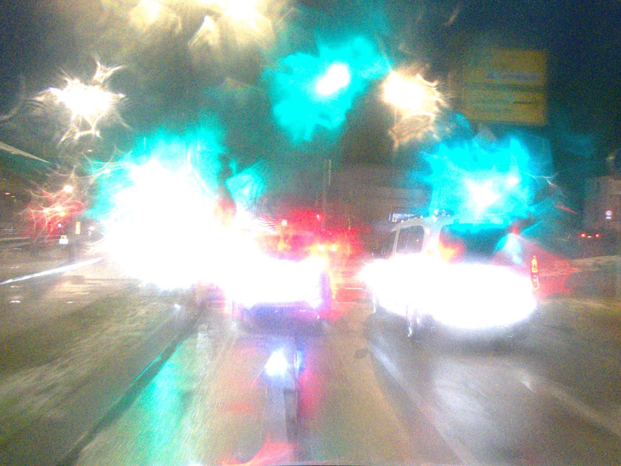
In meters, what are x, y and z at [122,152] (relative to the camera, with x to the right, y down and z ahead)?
(-9.59, -3.89, 32.10)

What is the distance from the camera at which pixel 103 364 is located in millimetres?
6686

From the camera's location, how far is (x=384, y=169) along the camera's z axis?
6250 cm

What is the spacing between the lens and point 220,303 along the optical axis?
10.1m

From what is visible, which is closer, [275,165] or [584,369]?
[584,369]

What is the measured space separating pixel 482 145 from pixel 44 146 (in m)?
23.2

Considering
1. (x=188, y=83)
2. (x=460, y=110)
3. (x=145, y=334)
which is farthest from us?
(x=188, y=83)

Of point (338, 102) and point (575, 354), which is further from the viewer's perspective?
point (338, 102)

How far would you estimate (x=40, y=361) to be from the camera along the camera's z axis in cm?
699

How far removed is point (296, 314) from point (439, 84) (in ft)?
30.6

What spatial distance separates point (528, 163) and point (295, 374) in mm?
23341

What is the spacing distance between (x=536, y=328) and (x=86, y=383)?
18.8ft

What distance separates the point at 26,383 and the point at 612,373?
631 cm

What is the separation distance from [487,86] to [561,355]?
1209 centimetres

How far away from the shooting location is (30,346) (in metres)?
7.67

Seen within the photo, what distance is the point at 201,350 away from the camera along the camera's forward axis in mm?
8150

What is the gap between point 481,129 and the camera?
16797 mm

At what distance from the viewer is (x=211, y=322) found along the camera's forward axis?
10.1 meters

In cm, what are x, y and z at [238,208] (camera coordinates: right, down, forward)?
(-784, -254, 6888)

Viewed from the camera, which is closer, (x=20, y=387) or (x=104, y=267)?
(x=20, y=387)

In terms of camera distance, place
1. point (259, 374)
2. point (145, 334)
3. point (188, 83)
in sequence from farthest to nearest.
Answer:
point (188, 83)
point (259, 374)
point (145, 334)

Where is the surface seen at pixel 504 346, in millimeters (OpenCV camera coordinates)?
(2579, 1439, 8301)

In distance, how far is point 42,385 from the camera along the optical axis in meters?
5.72
